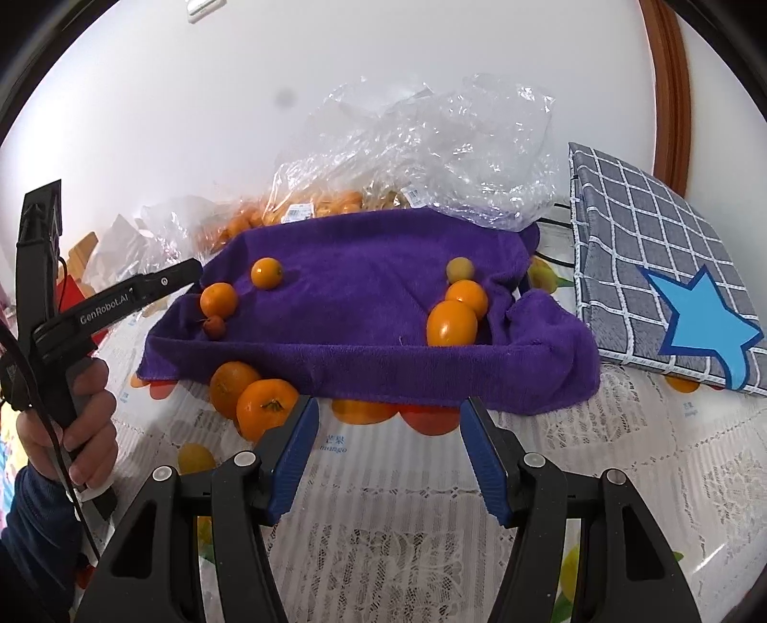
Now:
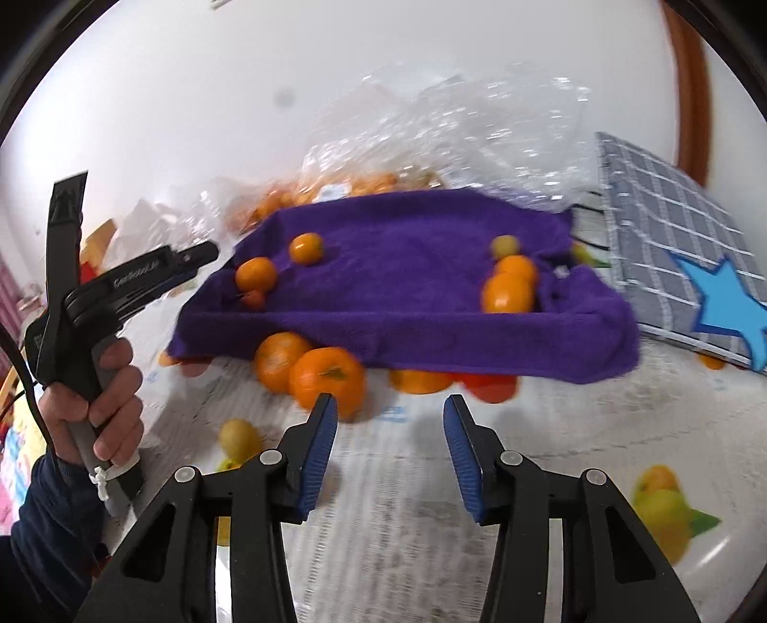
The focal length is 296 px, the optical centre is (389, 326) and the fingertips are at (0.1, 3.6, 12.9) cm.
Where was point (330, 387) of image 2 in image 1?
[269, 418]
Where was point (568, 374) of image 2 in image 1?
[514, 406]
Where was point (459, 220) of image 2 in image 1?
[420, 240]
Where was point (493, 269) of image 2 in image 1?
[445, 294]
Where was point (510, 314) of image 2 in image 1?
[451, 346]
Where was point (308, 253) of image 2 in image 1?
[267, 278]
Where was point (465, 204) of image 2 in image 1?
[426, 224]
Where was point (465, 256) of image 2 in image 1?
[421, 279]
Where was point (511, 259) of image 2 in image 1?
[461, 285]
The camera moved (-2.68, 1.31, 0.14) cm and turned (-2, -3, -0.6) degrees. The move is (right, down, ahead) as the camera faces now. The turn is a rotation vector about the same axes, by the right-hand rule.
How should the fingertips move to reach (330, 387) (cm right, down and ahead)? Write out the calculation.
Match in image 1: (269, 418)
Lens distortion: too large to triangulate
Depth by eye ≈ 15.5 cm
Right of the camera ≈ -3.2 cm
Down from the camera ≈ 3.3 cm
From the fingertips = (right, down, depth) - fingertips = (-3.2, 3.3, 15.5) - (0.1, 3.6, 12.9) = (-3.3, -0.3, 2.6) cm
Would closing now pinch that exact spot? no
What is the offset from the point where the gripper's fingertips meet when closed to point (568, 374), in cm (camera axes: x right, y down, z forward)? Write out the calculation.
Match in image 1: (514, 406)
Lens distortion: too large to triangulate
Depth by eye ≈ 15.3 cm
Right of the camera ≈ 10.8 cm
Down from the camera ≈ 2.9 cm
From the fingertips = (right, down, depth) - fingertips = (10.8, 2.9, 15.3) - (0.1, 3.6, 12.9) = (10.7, -0.7, 2.4) cm
Would closing now pinch that exact spot? no
